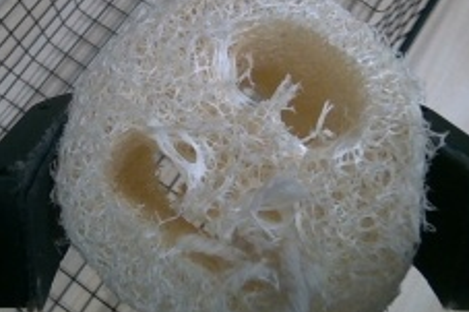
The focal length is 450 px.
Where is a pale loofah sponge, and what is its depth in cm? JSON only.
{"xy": [244, 141], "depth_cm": 6.9}
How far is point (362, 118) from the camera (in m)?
0.071
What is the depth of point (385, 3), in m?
0.275
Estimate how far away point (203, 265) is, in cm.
6.6
